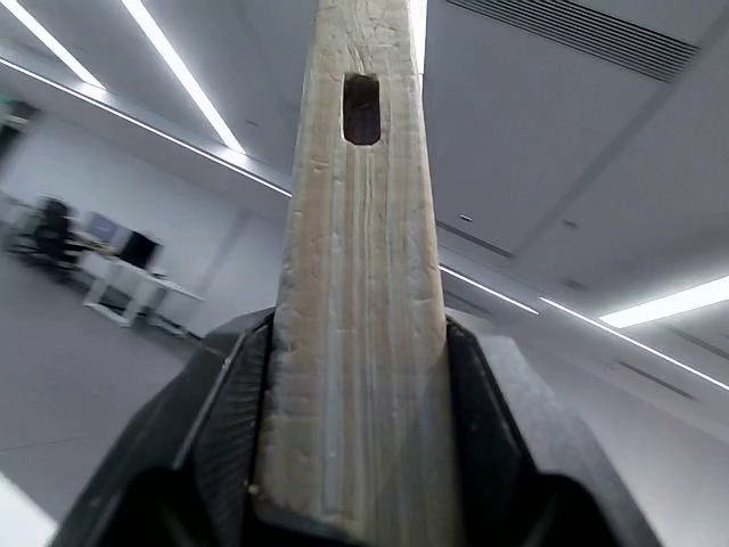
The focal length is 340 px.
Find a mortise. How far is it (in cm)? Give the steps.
Position in the image: (361, 108)
Opposite edges: (342, 109), (379, 108)
Apparent size = sqrt((379 - 342)**2 + (109 - 108)**2) = 37 px
Physical size ~ 1.2 cm
Distance from the camera = focal length * physical size / apparent size = 340 * 1.2 / 37 = 11.0 cm
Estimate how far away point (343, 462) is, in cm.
7.0
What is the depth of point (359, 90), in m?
0.112
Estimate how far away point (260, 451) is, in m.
0.072
